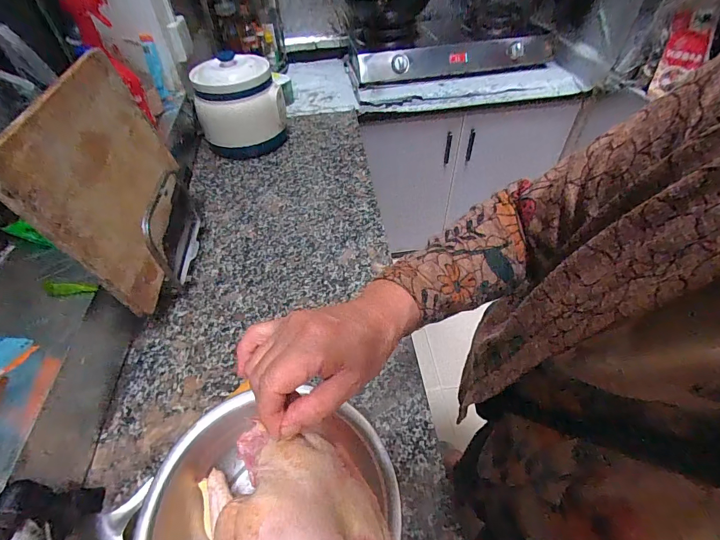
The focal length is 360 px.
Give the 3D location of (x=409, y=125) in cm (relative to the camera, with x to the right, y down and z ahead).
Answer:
(16.4, -49.1, 124.6)

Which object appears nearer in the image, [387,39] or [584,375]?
[584,375]

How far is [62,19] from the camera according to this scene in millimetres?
743

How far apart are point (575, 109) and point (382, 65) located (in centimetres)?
70.0

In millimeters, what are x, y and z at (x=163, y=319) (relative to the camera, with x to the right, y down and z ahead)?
(-368, 93, 653)

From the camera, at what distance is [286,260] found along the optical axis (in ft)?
2.462

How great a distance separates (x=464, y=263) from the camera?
0.314 metres

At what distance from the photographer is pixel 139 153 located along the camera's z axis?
0.665m

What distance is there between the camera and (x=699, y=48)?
0.995 metres

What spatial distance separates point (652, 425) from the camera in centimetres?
21.0

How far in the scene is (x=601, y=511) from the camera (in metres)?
0.226

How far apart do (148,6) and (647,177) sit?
3.817 feet

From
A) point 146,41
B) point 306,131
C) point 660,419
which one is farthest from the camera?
point 306,131

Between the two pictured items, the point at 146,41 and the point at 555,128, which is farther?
the point at 555,128

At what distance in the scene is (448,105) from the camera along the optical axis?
124.7 centimetres

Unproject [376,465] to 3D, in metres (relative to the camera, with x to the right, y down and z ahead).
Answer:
(0.019, 0.230, 0.417)

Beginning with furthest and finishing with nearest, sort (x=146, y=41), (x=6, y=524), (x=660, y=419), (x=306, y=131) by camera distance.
(x=306, y=131) > (x=146, y=41) > (x=6, y=524) > (x=660, y=419)

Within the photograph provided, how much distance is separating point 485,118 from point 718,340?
4.167 ft

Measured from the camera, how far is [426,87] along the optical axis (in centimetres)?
128.3

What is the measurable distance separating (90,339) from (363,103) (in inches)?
41.41

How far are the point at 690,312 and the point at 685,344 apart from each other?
1.6 cm

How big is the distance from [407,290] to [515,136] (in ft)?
4.266

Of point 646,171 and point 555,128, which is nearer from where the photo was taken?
point 646,171
